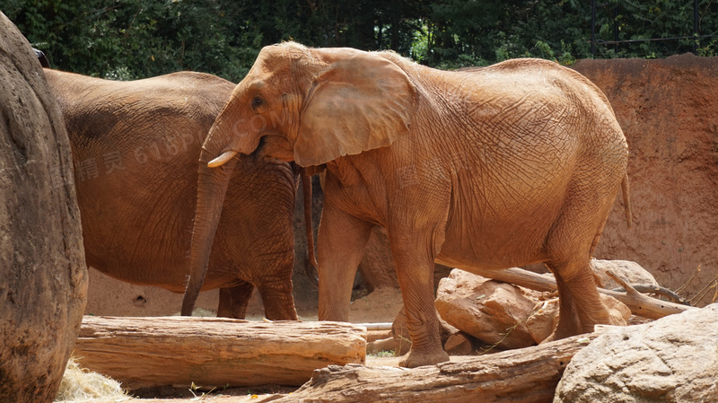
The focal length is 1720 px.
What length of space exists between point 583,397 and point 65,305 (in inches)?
93.2

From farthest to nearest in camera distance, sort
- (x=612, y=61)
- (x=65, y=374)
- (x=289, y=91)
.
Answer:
(x=612, y=61) → (x=289, y=91) → (x=65, y=374)

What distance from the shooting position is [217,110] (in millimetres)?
14078

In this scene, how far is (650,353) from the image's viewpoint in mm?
7879

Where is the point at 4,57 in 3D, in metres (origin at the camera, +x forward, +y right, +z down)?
(7.00, -1.45, -0.59)

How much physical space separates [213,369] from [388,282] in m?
13.3

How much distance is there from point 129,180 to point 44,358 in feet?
23.0

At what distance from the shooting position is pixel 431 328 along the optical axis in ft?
41.4

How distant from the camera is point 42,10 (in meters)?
21.6

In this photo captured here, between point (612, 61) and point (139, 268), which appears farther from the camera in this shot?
point (612, 61)

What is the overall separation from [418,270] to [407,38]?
48.8 ft

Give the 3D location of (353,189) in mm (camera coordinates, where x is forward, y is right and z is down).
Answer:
(12672, -43, -86)

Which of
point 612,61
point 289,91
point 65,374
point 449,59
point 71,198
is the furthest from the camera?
point 449,59

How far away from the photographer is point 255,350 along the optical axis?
1080 cm

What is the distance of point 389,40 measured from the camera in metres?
27.1

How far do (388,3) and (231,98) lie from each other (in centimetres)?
1434

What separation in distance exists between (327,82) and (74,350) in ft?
9.47

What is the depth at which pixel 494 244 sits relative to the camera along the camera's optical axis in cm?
1355

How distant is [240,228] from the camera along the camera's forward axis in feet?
45.4

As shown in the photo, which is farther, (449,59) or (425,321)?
(449,59)

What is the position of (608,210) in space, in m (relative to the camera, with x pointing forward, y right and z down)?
(14.34, 2.08, 0.08)

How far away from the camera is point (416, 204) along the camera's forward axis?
40.4 feet

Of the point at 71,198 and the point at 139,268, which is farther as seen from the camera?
the point at 139,268
